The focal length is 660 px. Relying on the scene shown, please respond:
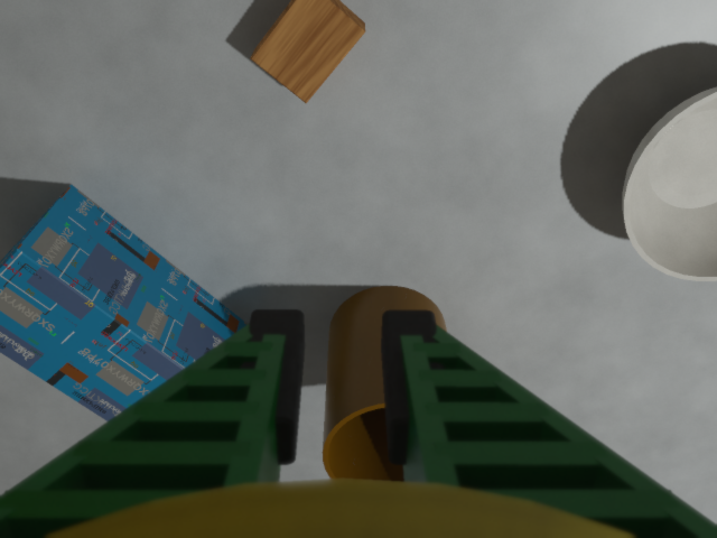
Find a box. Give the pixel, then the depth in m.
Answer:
(102, 308), 0.355 m

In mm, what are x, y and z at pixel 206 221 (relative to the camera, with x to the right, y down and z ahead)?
(-94, -30, 413)

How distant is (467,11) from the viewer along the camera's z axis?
348 millimetres

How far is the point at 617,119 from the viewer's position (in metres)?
0.38

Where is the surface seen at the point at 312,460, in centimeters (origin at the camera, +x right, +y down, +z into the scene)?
(-3.7, 15.2, 52.7)

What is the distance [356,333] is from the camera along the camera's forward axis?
1.329ft

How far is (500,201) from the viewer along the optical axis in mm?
406

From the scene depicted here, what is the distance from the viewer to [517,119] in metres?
0.38

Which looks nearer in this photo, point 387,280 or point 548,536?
point 548,536

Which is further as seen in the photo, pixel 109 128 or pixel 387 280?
pixel 387 280

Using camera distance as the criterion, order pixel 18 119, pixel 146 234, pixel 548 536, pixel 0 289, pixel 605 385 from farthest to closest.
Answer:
pixel 605 385
pixel 146 234
pixel 18 119
pixel 0 289
pixel 548 536

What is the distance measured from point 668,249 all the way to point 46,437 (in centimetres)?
46.3

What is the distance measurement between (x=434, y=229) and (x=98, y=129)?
0.681 ft

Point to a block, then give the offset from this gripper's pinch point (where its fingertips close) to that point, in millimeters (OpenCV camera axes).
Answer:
[308,44], offset (-23, -123, 224)

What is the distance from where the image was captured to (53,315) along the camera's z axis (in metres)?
0.36

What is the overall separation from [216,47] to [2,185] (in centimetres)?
16.0

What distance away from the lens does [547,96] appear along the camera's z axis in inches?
14.64

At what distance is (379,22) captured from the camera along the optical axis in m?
0.35

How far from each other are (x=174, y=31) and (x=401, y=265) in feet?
0.63
